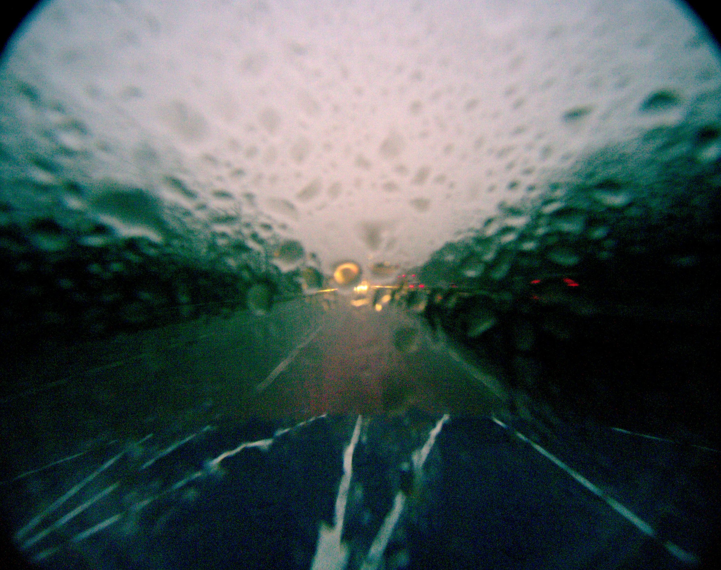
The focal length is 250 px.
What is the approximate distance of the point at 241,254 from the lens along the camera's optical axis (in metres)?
57.4

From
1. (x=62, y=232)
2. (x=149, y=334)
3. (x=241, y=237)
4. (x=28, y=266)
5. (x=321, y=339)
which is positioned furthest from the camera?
(x=241, y=237)

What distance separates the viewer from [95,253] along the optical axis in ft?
91.0

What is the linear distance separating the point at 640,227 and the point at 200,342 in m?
51.1

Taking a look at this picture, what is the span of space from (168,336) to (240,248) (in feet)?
172

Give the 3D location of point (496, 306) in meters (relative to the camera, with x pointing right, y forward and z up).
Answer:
(4.03, 7.57, -0.55)

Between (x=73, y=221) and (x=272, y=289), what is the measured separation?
4266 centimetres

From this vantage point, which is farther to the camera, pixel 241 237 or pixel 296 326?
pixel 241 237

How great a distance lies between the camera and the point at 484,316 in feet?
24.9

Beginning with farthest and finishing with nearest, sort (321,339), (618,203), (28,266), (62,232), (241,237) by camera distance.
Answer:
(241,237)
(618,203)
(62,232)
(28,266)
(321,339)

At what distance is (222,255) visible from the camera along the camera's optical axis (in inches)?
2298

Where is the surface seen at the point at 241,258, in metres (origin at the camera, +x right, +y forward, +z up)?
(-27.32, 57.46, 6.56)

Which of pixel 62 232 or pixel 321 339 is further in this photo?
pixel 62 232

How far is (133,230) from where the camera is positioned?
43.4 metres

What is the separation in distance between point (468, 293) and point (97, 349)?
12.2 m

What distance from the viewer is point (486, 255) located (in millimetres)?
79126

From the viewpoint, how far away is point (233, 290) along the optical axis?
63.1 meters

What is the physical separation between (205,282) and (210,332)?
41.5 metres

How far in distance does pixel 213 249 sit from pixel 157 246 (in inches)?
934

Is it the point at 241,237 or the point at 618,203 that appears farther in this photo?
the point at 241,237

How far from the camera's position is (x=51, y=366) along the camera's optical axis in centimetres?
609

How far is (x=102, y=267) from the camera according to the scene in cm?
2689

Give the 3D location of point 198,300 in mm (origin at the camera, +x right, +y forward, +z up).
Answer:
(-23826, 36919, -1833)
